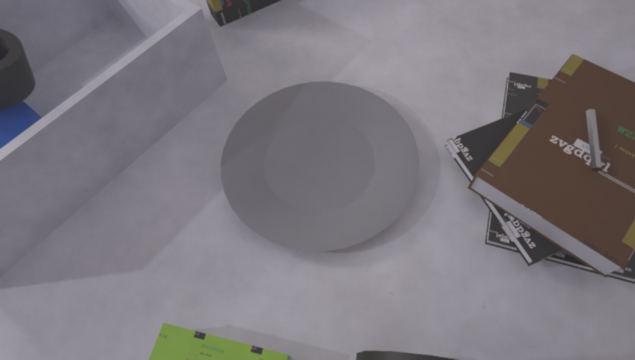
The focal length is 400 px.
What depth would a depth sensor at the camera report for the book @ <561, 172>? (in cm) 41.2 cm.
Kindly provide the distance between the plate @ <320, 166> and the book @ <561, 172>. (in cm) 26.0 cm.
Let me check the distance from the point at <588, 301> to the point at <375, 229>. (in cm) 22.2 cm.
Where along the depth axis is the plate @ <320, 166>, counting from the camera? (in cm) 48.9 cm.
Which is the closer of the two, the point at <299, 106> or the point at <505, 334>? The point at <505, 334>.
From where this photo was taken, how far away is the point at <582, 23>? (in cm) 58.6 cm.
